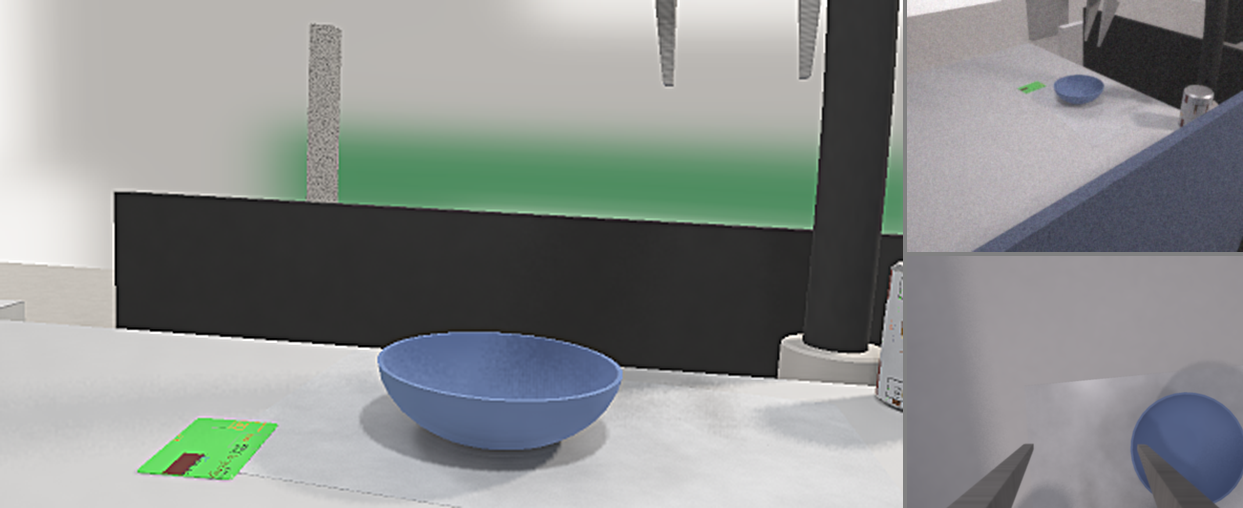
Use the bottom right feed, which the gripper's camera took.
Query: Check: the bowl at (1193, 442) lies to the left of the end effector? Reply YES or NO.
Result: NO
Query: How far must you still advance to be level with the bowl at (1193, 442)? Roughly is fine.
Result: 7 inches
